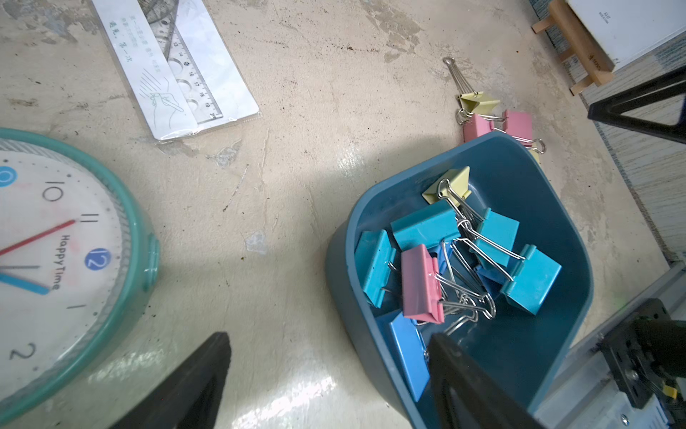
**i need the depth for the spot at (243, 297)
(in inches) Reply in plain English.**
The spot at (243, 297) lies at roughly 6.3 inches from the camera.

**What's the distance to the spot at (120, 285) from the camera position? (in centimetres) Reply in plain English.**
The camera is separated from the spot at (120, 285) by 11.3 centimetres.

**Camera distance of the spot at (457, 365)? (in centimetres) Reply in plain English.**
From the viewpoint of this photo, the spot at (457, 365) is 7.5 centimetres away.

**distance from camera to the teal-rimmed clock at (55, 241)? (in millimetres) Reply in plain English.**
Looking through the camera, the teal-rimmed clock at (55, 241) is about 109 millimetres away.

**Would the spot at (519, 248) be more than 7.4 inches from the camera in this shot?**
Yes.

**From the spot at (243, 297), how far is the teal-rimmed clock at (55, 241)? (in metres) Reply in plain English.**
The spot at (243, 297) and the teal-rimmed clock at (55, 241) are 0.093 metres apart.

